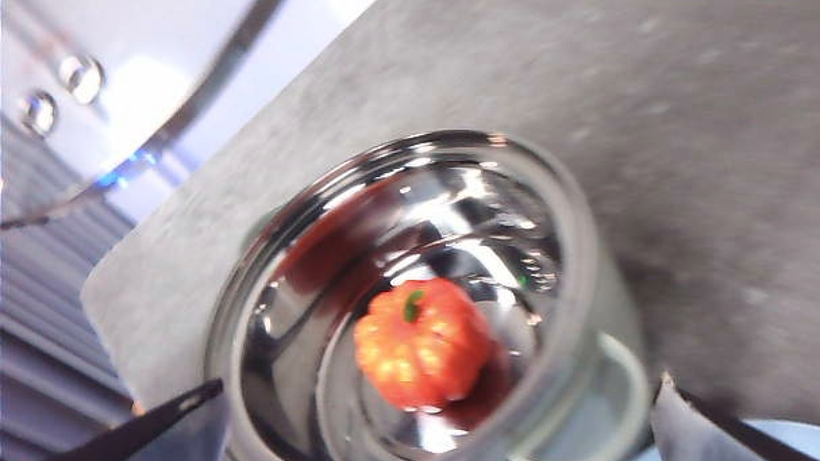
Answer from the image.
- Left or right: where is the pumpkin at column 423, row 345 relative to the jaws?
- Left
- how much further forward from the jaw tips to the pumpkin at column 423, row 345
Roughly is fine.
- 19 cm
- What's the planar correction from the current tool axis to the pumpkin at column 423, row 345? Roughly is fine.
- 1 cm to the left, then 9 cm down
